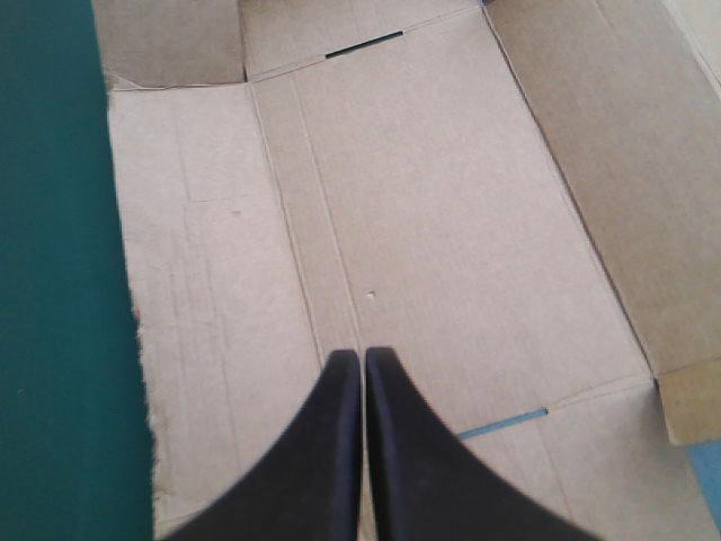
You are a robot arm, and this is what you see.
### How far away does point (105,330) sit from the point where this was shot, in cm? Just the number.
35.9

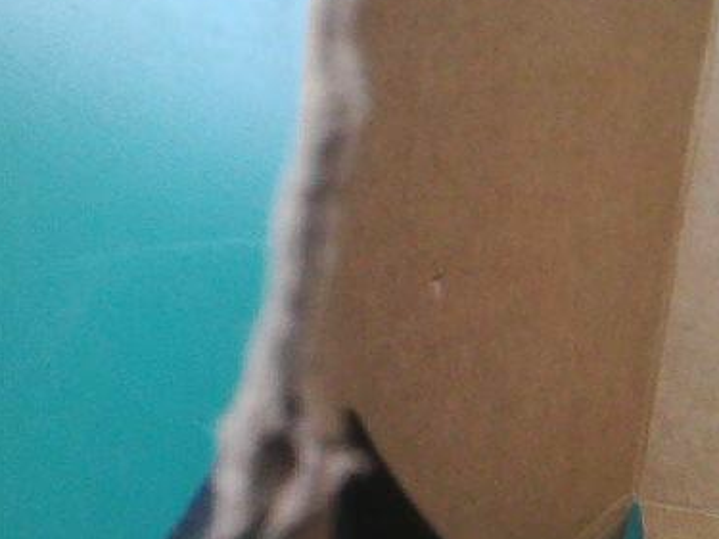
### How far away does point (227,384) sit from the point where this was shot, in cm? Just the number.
38.9

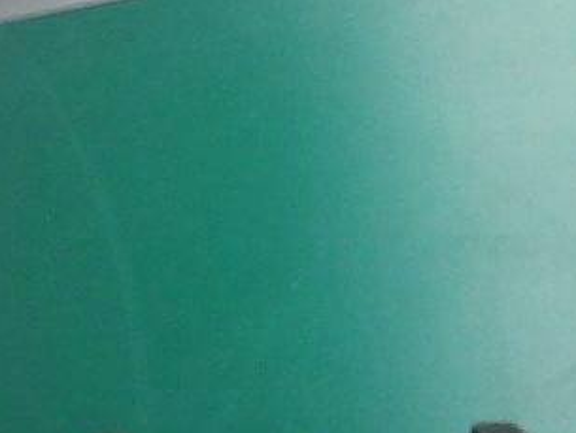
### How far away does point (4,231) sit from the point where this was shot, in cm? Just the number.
50.0

